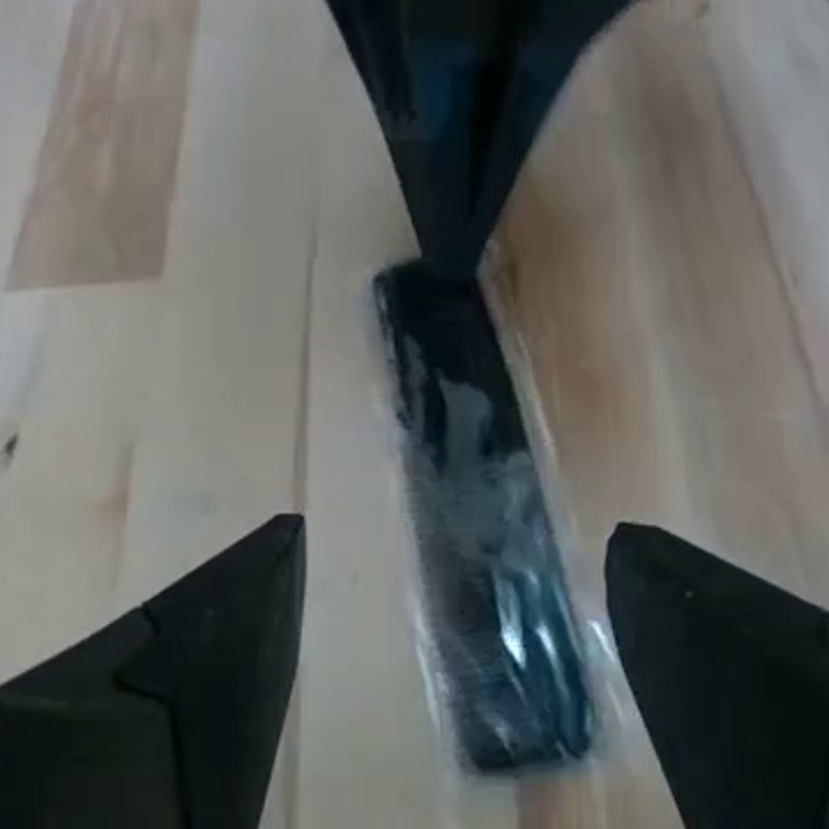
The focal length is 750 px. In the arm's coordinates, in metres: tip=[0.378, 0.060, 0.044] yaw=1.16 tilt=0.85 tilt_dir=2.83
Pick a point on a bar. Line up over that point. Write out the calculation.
Bar: pixel (482, 553)
Going straight down, the gripper lands at: (463, 627)
Error right in the image ≈ 0.004 m
Error up in the image ≈ 0.015 m
Image right, in the arm's axes = (cos(yaw), sin(yaw)) = (cos(1.16), sin(1.16)) = (0.399, 0.917)
Image up, in the arm's axes = (-sin(yaw), cos(yaw)) = (-0.917, 0.399)
Move = error right * image right + error up * image up = 0.004 * (0.399, 0.917) + 0.015 * (-0.917, 0.399) = (-0.012, 0.010) m
New position = tip + move = (0.378, 0.060) + (-0.012, 0.010) = (0.366, 0.070) m
Distance to move = sqrt((-0.012)^2 + 0.010^2) = 0.016 m
Already lined up (within 0.02 m)? 0.016 < 0.02, so yes
